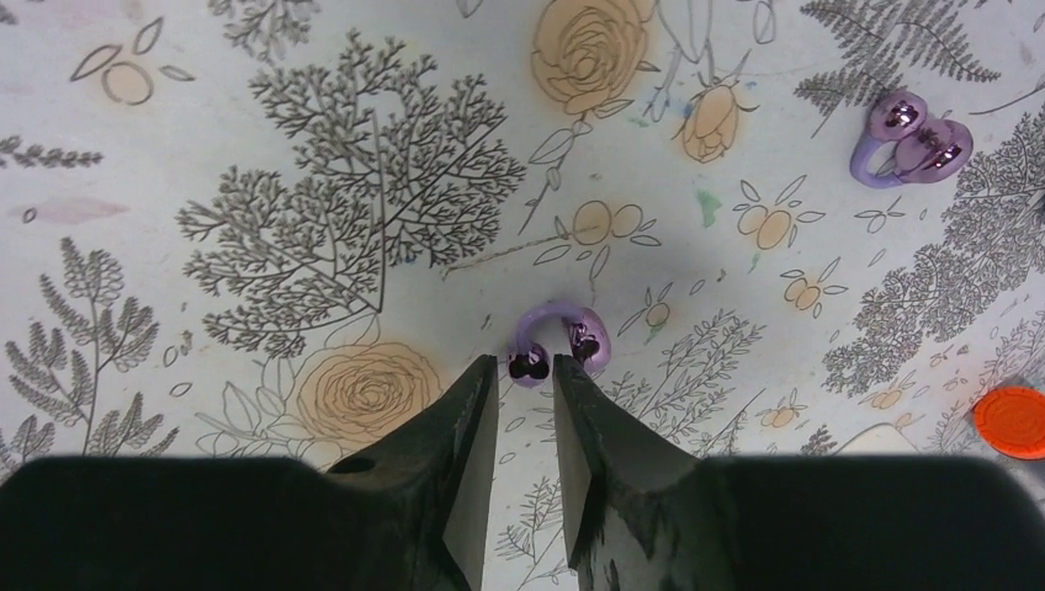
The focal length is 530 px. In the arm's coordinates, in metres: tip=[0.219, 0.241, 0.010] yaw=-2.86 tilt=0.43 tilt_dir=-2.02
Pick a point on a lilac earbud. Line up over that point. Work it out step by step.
Lilac earbud: at (582, 323)
Spot straight below the gripper: (519, 355)
Gap right in the picture ≈ 0.019 m
Gap up in the picture ≈ 0.008 m
Picture right, in the arm's axes = (cos(yaw), sin(yaw)) = (cos(-2.86), sin(-2.86)) = (-0.961, -0.278)
Picture up, in the arm's axes = (-sin(yaw), cos(yaw)) = (0.278, -0.961)
Move = gap right × picture right + gap up × picture up = 0.019 × (-0.961, -0.278) + 0.008 × (0.278, -0.961) = (-0.016, -0.013) m
New position = tip + move = (0.219, 0.241) + (-0.016, -0.013) = (0.203, 0.228) m
Length of the move = √((-0.016)² + (-0.013)²) = 0.021 m
Already lined up (within 0.02 m)? 0.021 ≥ 0.02, so no
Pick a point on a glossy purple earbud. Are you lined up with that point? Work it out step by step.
Glossy purple earbud: at (934, 140)
Spot straight below the gripper: (519, 355)
Gap right in the picture ≈ 0.121 m
Gap up in the picture ≈ 0.054 m
Picture right, in the arm's axes = (cos(yaw), sin(yaw)) = (cos(-2.86), sin(-2.86)) = (-0.961, -0.278)
Picture up, in the arm's axes = (-sin(yaw), cos(yaw)) = (0.278, -0.961)
Move = gap right × picture right + gap up × picture up = 0.121 × (-0.961, -0.278) + 0.054 × (0.278, -0.961) = (-0.101, -0.086) m
New position = tip + move = (0.219, 0.241) + (-0.101, -0.086) = (0.118, 0.155) m
Length of the move = √((-0.101)² + (-0.086)²) = 0.133 m
Lined up (within 0.02 m)? 0.133 ≥ 0.02, so no
